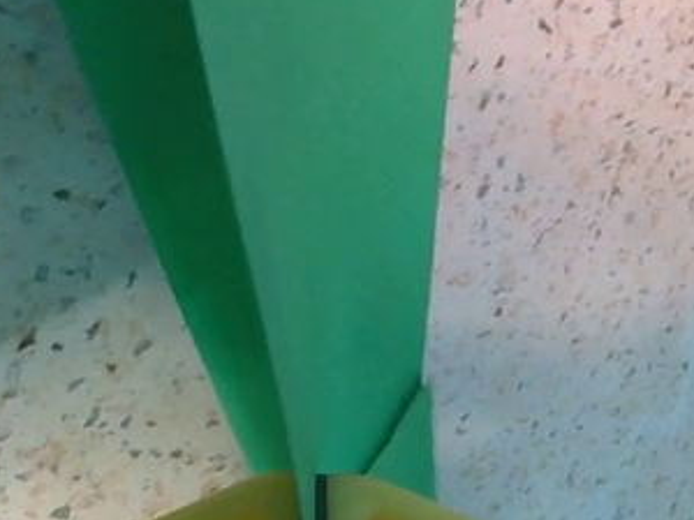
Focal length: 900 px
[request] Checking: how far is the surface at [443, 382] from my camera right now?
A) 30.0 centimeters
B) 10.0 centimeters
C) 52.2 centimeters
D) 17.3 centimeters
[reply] D)
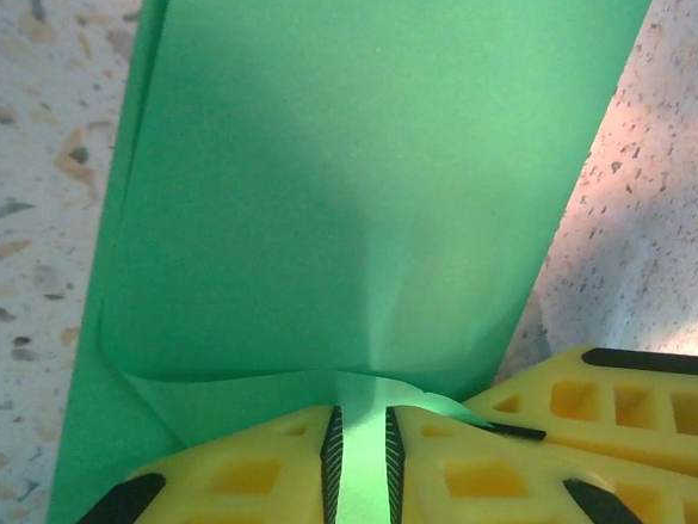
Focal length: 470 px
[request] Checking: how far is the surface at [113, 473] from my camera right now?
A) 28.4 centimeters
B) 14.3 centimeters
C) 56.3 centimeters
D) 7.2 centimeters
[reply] D)
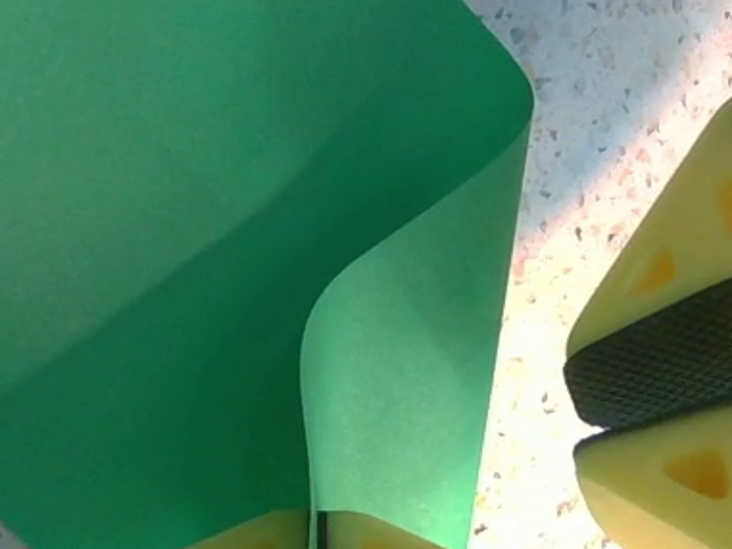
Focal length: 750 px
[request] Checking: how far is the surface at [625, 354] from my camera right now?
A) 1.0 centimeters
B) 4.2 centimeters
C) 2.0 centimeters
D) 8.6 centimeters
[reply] D)
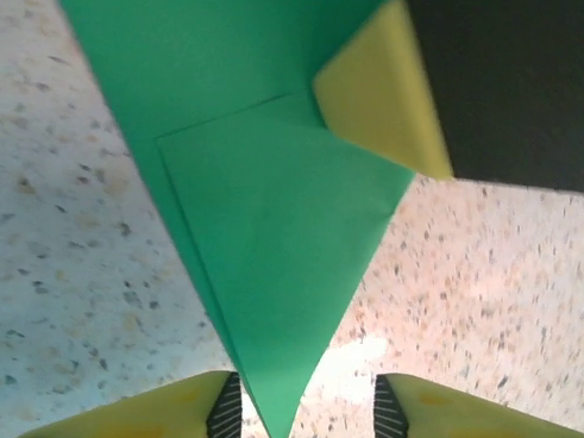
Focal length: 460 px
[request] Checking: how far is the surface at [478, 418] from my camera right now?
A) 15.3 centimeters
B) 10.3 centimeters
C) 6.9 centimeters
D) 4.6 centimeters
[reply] C)
